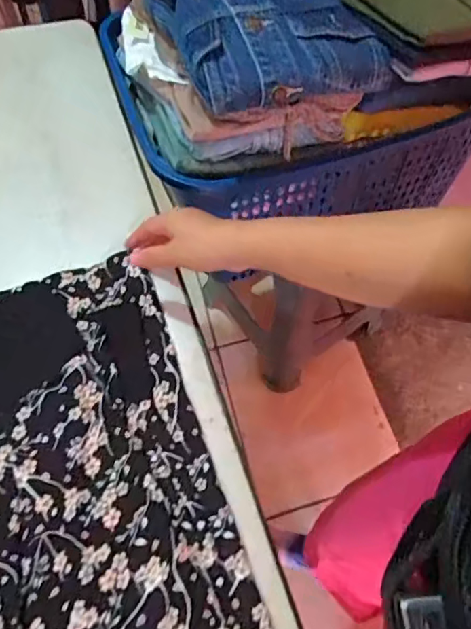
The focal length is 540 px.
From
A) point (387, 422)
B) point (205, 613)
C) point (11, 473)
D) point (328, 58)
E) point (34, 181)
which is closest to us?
point (205, 613)

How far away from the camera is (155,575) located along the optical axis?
1.439 feet

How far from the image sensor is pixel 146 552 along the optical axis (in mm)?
446

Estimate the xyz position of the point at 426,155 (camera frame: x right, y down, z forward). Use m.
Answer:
(0.274, -0.229, 0.735)

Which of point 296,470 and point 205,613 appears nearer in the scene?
point 205,613

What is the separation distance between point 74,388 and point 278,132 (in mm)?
373

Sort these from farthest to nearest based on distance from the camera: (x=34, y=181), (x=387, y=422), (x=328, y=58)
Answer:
(x=387, y=422)
(x=34, y=181)
(x=328, y=58)

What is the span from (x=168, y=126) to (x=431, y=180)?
42.3 cm

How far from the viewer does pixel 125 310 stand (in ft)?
1.80

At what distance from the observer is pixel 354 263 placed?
43.9cm

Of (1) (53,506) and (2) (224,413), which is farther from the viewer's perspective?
(2) (224,413)

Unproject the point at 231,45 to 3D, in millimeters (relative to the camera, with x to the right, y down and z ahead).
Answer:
(-4, -285, 541)

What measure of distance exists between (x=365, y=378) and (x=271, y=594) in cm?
86.2

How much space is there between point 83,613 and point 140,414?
150 millimetres

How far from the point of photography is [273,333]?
4.054ft

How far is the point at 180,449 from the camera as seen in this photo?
491mm

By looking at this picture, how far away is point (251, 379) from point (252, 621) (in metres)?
0.82

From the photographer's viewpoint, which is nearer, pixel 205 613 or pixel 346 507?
pixel 205 613

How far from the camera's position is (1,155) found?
2.126 ft

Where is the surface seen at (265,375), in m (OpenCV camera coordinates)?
(0.071, 0.133, 1.251)

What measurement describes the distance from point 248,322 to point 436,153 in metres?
0.61

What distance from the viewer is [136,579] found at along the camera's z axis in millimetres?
437

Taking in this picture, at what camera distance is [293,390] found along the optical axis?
4.131ft
